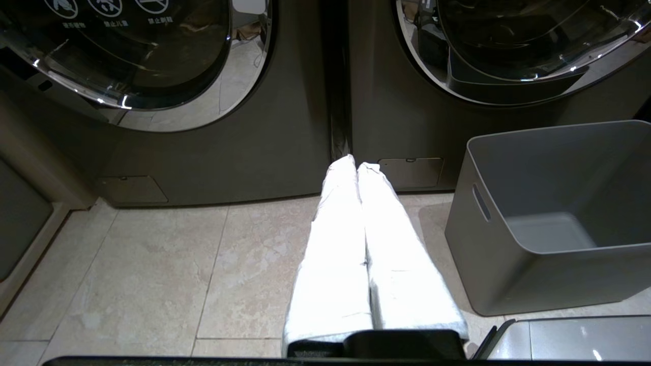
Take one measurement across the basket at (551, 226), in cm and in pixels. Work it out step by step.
Physical size: about 37.5 cm
Endpoints: (543, 128), (559, 308)
Size in the image = sqrt((559 - 543)^2 + (308 - 128)^2) = 181 px
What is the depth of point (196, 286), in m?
0.818
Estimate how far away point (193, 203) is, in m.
0.962
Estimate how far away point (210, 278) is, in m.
0.829
